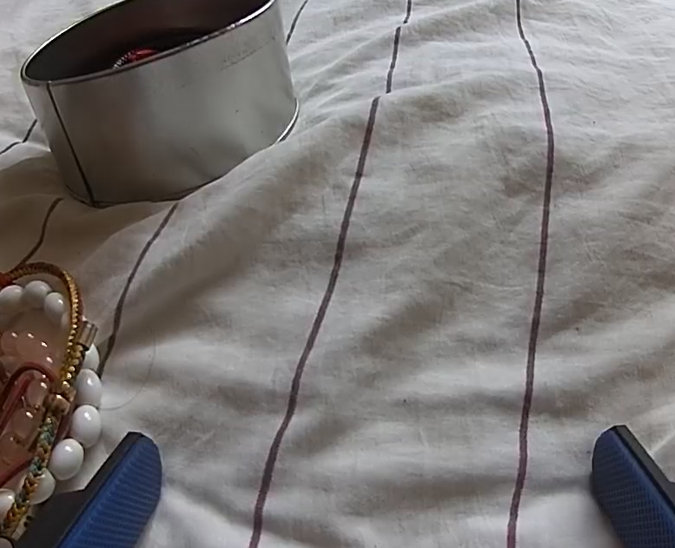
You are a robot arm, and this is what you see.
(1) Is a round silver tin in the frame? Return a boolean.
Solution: True
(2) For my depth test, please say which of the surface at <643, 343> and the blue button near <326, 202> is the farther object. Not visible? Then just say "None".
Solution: None
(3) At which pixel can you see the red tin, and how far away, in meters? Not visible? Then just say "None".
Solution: None
